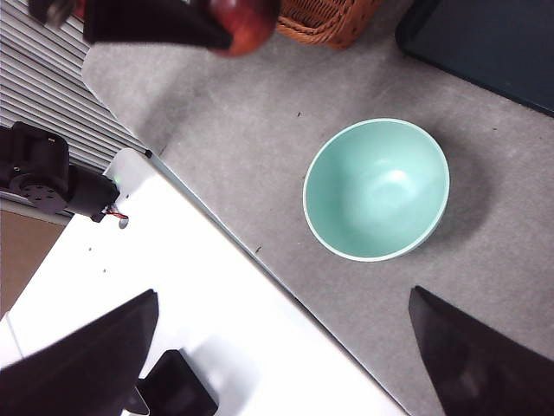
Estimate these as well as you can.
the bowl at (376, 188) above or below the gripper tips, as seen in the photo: above
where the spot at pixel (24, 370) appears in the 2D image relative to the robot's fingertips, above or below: below
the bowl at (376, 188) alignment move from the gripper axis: right by 8.6 centimeters / down by 4.4 centimeters
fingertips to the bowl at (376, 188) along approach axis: 24.3 centimeters
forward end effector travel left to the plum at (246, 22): 12.4 centimeters
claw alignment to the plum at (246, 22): left by 2.1 centimeters / up by 8.8 centimeters
